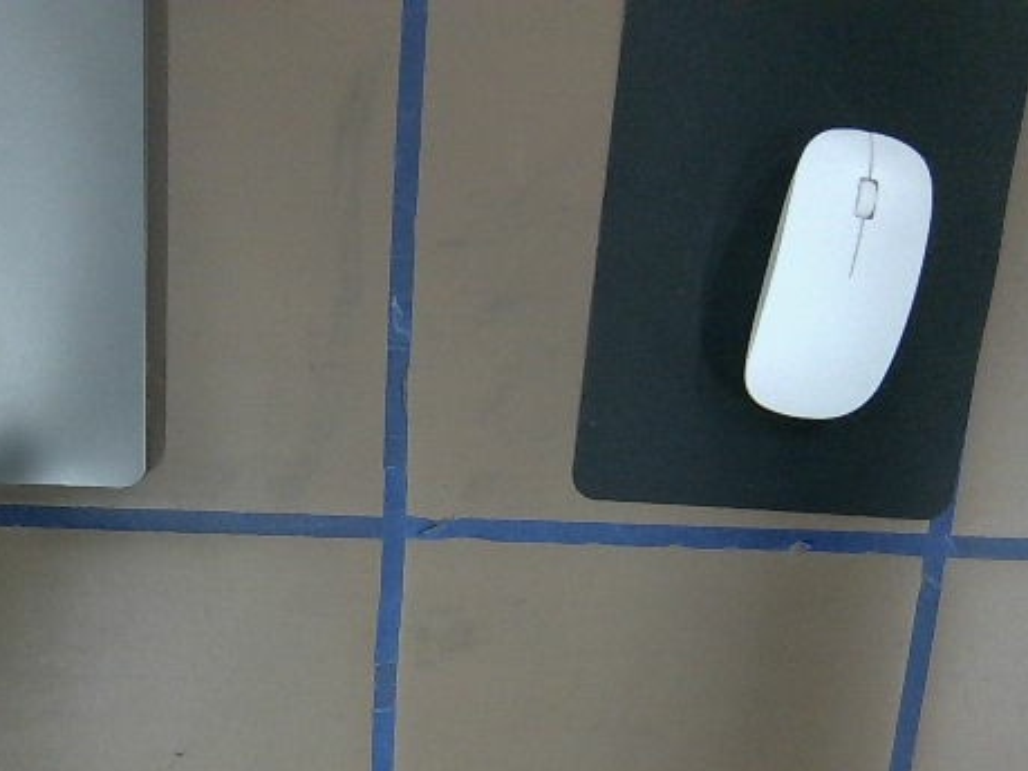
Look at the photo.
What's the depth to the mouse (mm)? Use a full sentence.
Along the camera's viewing axis, the mouse is 402 mm out.
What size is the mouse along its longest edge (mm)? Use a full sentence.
At full length, the mouse measures close to 113 mm.
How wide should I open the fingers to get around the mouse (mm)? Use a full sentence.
The width across the mouse works out to 60 mm.
